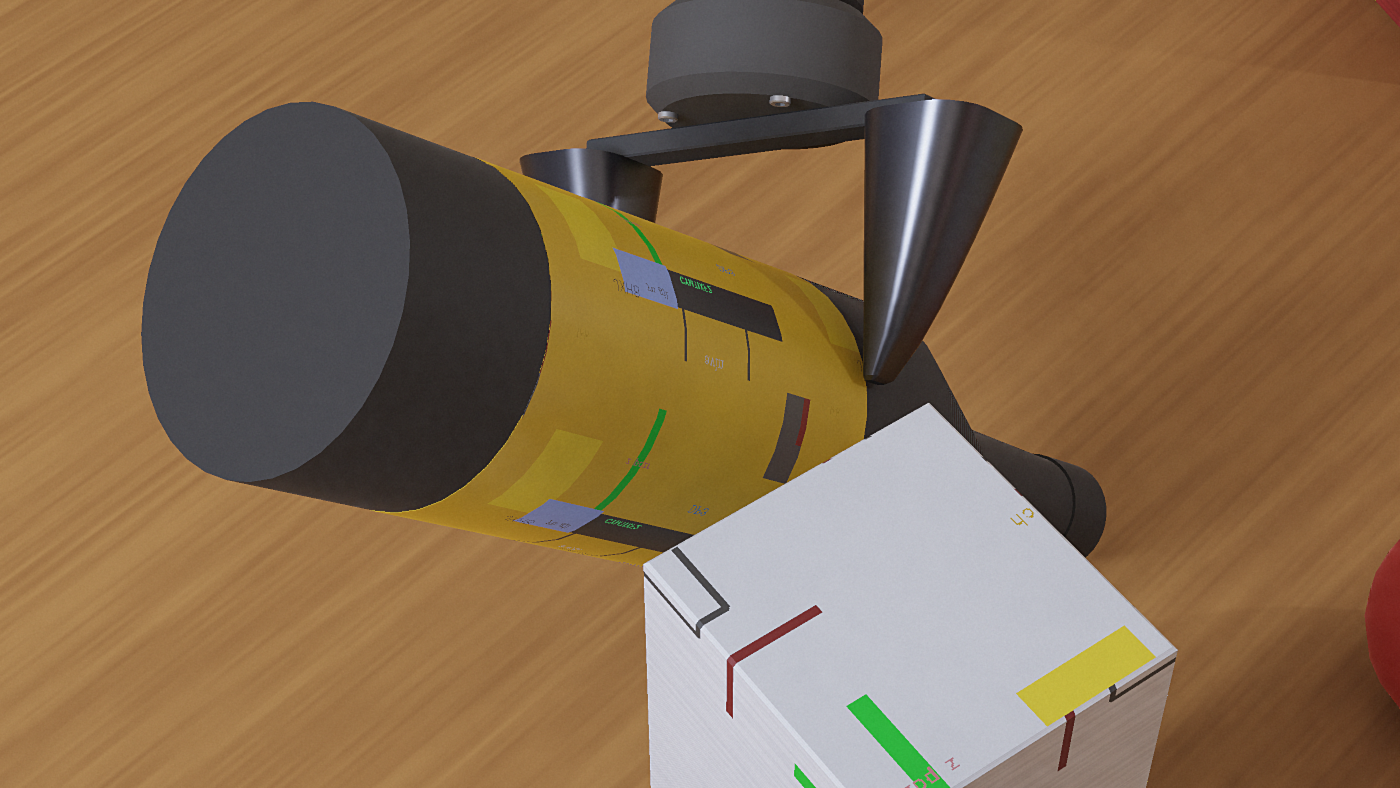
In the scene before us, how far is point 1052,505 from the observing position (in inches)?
28.18

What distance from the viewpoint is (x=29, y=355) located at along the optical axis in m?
0.82

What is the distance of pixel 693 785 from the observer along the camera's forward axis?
55.5 cm

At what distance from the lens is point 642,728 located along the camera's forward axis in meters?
0.73

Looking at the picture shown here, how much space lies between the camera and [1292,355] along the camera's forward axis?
81.4cm

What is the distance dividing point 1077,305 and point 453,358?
1.195ft

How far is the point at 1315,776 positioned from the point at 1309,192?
225 millimetres

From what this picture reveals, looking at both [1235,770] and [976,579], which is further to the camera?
[1235,770]

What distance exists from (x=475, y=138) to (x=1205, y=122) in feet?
0.80

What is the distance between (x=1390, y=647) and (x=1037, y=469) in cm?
10.4

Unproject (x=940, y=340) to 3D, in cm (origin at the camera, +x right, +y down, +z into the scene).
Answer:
(7.5, -1.7, 81.9)

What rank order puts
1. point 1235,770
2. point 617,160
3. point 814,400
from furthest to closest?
point 1235,770 > point 617,160 > point 814,400

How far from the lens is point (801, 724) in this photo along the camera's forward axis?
1.619 feet

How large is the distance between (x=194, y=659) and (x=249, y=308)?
0.25 metres

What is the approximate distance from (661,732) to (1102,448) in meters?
0.27

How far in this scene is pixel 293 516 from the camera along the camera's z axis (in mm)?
775

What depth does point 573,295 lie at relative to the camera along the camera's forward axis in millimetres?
530

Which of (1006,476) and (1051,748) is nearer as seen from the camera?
(1051,748)

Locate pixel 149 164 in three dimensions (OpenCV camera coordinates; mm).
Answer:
(-181, -76, 870)

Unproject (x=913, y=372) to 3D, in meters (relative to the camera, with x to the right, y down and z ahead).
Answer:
(0.051, -0.005, 0.629)

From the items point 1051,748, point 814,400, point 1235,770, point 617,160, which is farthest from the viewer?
point 1235,770

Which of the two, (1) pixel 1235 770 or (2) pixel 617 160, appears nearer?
(2) pixel 617 160

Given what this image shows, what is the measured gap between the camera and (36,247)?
846mm
